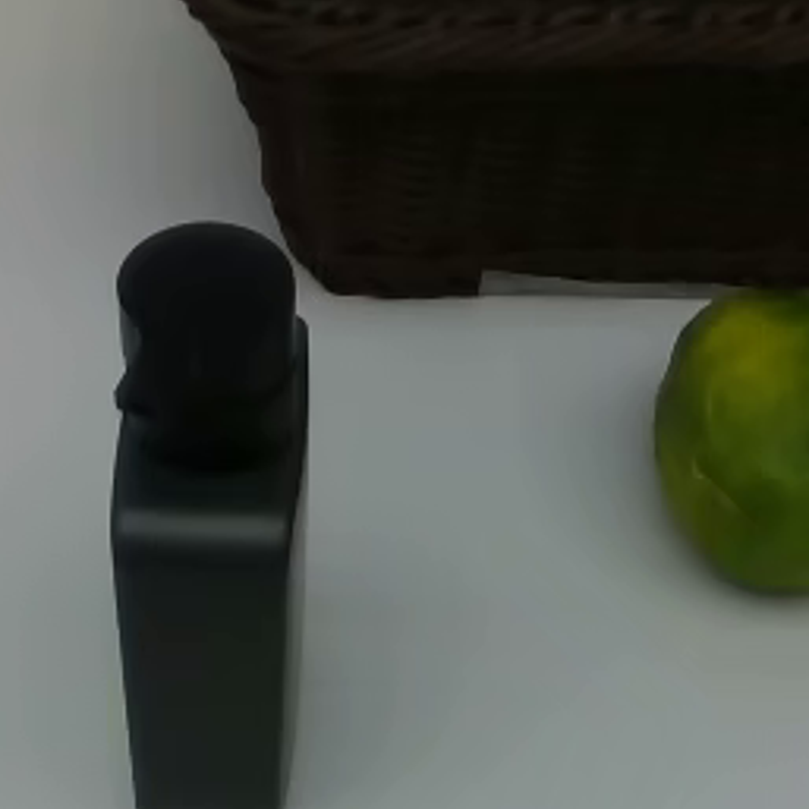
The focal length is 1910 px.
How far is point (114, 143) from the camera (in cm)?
58.2
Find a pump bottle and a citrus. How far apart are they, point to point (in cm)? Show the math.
Pump bottle: at (206, 555), depth ≈ 34.8 cm
Citrus: at (794, 439), depth ≈ 44.5 cm
Offset across the image ≈ 13.6 cm
Depth offset = 44.5 − 34.8 = 9.7 cm
Total distance = √(offset across the image² + depth offset²) = √(13.6² + 9.7²) = 16.7 cm
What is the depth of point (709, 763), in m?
0.451
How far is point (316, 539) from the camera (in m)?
0.489
